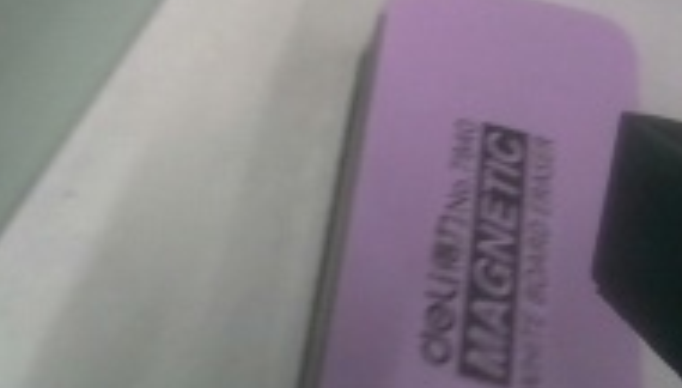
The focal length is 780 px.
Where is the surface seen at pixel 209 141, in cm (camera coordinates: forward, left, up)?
(16.7, 2.8, 1.1)

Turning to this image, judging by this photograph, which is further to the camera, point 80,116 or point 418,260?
point 80,116

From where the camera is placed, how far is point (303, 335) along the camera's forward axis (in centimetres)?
15.7

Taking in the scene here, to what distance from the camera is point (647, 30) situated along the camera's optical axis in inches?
8.09

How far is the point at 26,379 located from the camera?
0.463ft

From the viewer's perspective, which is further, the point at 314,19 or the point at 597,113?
the point at 314,19

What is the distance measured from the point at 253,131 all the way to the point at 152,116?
22 mm

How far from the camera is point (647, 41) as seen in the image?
20.4 centimetres

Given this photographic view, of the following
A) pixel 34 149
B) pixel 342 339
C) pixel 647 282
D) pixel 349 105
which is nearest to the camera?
pixel 647 282

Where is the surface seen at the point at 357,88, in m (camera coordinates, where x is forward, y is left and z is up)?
(0.180, -0.003, 0.024)

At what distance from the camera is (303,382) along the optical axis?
15.4 cm

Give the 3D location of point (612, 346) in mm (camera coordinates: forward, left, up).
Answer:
(140, -42, -24)

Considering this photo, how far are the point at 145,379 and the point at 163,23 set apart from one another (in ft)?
0.26

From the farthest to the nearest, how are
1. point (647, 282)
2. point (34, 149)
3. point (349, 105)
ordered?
point (349, 105) > point (34, 149) > point (647, 282)

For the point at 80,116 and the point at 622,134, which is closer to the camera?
the point at 622,134

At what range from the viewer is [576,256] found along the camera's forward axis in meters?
0.14

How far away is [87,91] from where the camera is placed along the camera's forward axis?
16.1 cm

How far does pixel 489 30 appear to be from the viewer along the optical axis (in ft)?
0.52

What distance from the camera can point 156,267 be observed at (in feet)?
0.51

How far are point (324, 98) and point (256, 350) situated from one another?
5.8 cm

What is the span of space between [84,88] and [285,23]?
2.00 inches

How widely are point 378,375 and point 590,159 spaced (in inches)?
2.26
